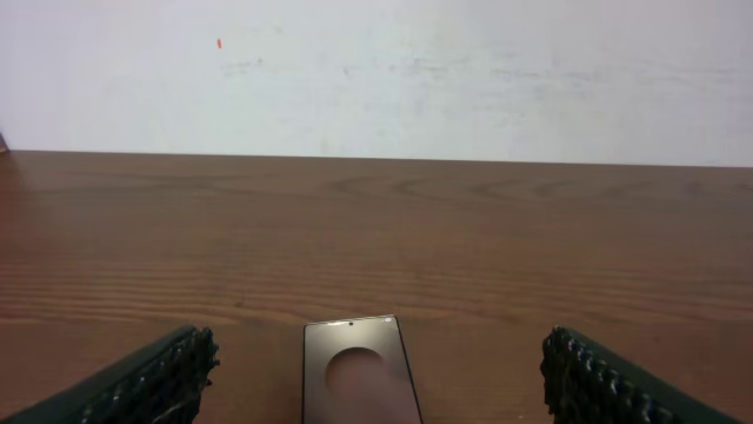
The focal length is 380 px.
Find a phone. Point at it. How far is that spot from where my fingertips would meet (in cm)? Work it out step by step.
Where the fingertips would meet: pixel (375, 348), depth ≈ 9.5 cm
Phone: pixel (359, 392), depth ≈ 26.3 cm
Ahead = object depth - fingertip depth = 26.3 - 9.5 = 16.8 cm
Right of the fingertips ≈ -1.3 cm
Down from the fingertips ≈ 9.0 cm
Distance = √(ahead² + right² + down²) = √(16.8² + (-1.3)² + 9.0²) = 19.1 cm
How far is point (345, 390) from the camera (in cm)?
26.4
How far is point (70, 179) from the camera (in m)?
0.52
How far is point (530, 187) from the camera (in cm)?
54.4
